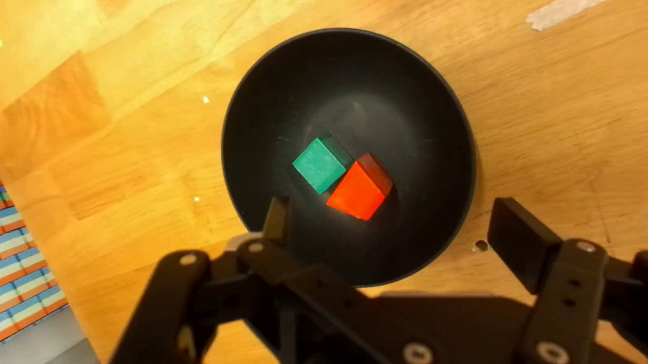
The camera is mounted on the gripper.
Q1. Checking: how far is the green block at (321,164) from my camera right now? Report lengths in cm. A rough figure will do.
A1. 27 centimeters

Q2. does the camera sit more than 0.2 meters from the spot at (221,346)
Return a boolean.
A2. true

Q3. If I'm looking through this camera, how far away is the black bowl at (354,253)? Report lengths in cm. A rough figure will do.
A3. 28 centimeters

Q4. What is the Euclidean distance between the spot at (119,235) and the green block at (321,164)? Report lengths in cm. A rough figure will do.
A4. 30 centimeters

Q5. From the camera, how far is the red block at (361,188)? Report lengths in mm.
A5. 257 millimeters

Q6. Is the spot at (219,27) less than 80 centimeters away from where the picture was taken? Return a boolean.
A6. true

